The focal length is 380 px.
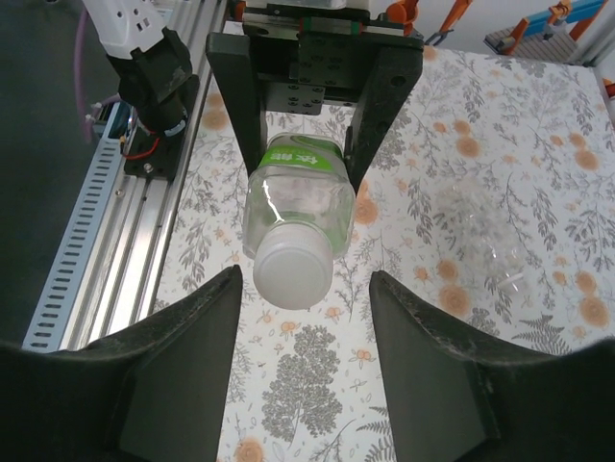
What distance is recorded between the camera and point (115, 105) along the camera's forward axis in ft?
1.914

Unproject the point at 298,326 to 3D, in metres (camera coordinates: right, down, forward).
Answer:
(-0.013, 0.119, 0.462)

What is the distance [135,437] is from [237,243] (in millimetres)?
442

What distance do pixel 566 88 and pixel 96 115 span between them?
0.813 meters

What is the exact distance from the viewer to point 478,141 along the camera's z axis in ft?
2.023

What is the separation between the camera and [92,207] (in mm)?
505

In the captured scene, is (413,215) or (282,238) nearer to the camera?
(282,238)

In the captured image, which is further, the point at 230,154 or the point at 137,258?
the point at 230,154

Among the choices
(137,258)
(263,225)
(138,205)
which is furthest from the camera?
(138,205)

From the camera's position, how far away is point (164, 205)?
0.520 metres

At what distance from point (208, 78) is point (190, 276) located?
34.3 cm

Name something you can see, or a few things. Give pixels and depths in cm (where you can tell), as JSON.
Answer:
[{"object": "aluminium rail", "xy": [105, 241], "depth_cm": 48.7}, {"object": "clear bottle", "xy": [481, 221]}, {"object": "white cap", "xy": [293, 269], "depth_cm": 15.0}]

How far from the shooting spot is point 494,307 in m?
0.496

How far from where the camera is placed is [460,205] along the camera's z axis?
1.838 ft

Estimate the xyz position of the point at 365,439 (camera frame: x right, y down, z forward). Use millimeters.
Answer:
(62, 232, 415)

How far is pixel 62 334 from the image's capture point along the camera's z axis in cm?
43.4

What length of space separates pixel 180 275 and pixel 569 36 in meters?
0.856

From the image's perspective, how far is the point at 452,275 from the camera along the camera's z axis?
510mm
